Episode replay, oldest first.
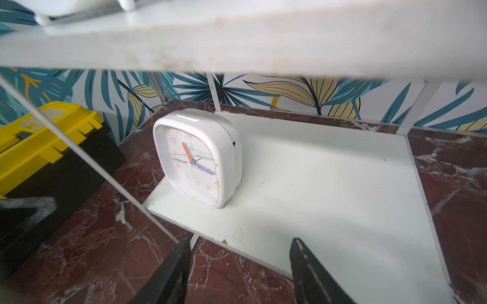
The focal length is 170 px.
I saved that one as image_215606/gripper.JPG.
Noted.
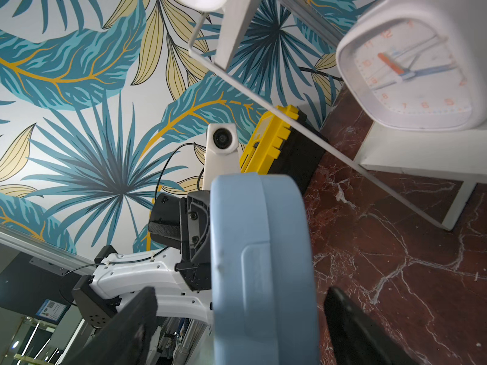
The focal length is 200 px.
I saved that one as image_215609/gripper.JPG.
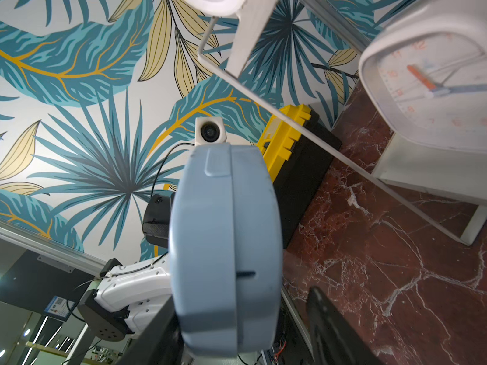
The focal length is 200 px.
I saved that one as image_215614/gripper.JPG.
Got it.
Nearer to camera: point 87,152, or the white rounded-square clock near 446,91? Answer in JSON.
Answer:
{"result": "white rounded-square clock near 446,91"}
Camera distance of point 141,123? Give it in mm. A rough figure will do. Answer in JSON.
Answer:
{"result_mm": 612}
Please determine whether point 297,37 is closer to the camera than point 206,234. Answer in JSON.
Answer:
{"result": false}
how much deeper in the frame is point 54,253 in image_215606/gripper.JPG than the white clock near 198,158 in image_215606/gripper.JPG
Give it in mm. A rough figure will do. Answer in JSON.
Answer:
{"result_mm": 191}
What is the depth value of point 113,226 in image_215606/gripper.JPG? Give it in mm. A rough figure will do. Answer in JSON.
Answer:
{"result_mm": 386}
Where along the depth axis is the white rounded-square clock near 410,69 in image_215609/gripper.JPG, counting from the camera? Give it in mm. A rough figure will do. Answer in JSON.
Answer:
{"result_mm": 142}
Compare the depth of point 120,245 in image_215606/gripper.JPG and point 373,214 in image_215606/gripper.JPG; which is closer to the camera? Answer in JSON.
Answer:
{"result": "point 373,214 in image_215606/gripper.JPG"}
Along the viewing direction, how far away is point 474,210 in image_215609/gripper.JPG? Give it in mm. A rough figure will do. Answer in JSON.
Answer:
{"result_mm": 252}
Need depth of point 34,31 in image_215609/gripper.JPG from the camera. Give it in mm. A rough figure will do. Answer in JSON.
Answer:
{"result_mm": 525}
